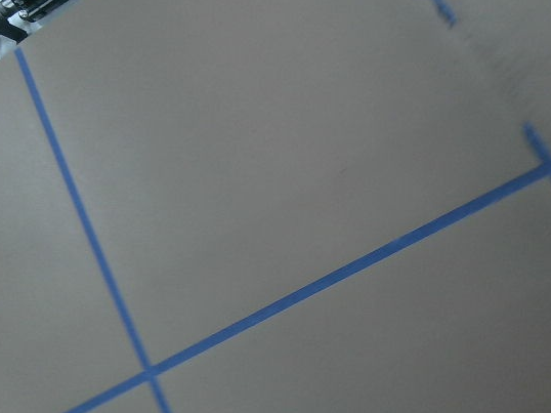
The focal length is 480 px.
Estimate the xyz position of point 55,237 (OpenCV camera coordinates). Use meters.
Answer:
(-0.235, 0.033, 0.504)

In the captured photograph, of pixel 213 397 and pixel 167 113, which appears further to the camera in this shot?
pixel 167 113

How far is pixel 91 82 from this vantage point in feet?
1.695

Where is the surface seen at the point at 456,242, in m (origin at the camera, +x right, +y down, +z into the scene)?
(0.148, 0.030, 0.394)

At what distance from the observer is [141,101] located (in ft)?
1.626

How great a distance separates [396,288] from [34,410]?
39.1cm

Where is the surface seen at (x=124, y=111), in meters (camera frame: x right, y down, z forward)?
(-0.158, -0.100, 0.500)

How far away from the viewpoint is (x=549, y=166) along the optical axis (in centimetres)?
38.3

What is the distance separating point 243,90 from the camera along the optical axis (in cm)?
46.5

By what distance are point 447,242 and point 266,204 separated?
16.0cm

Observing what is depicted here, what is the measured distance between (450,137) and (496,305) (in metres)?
0.142

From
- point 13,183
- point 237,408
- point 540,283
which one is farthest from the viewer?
point 13,183

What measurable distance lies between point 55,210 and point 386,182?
0.346 meters

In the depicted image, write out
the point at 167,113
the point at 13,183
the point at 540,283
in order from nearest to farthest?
the point at 540,283 → the point at 167,113 → the point at 13,183

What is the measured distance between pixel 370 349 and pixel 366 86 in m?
0.231

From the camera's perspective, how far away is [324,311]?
1.365ft

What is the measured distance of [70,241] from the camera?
49.8 cm

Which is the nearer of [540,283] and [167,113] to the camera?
[540,283]

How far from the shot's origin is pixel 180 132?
0.478m

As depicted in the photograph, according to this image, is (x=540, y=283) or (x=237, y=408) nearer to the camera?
(x=540, y=283)

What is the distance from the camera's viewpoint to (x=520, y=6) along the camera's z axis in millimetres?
406

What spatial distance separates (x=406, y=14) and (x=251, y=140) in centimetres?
17.8

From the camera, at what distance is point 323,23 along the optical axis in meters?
0.452
